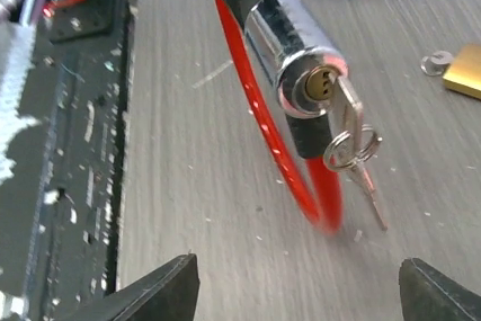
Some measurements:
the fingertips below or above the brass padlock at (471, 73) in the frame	below
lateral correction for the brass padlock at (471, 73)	right
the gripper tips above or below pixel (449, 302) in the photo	above
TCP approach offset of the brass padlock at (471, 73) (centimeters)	22.6
